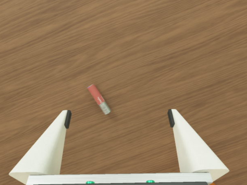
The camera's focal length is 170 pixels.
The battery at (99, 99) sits 0.229 m from the camera.
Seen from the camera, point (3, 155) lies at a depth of 0.253 m.
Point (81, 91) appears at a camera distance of 0.237 m.
